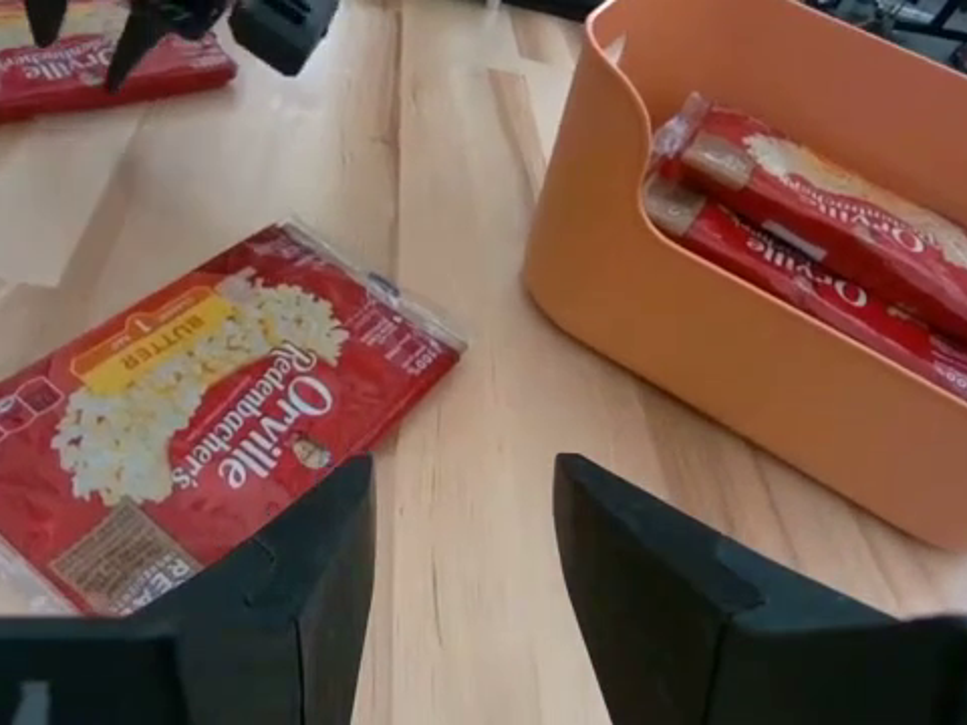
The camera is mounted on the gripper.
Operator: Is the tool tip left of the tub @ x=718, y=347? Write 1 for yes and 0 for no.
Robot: 1
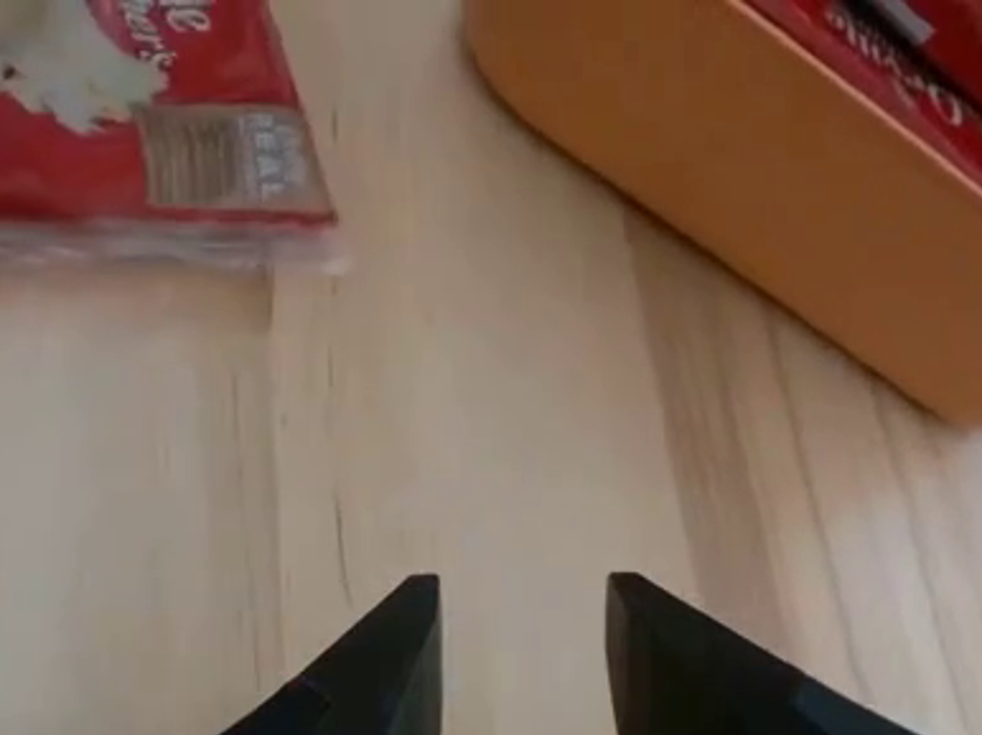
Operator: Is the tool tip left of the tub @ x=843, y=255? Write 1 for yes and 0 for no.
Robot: 1
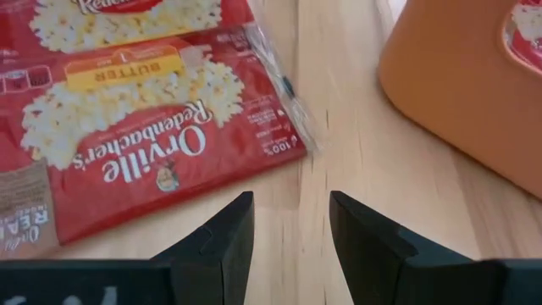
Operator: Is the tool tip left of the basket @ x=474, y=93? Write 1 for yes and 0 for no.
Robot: 1
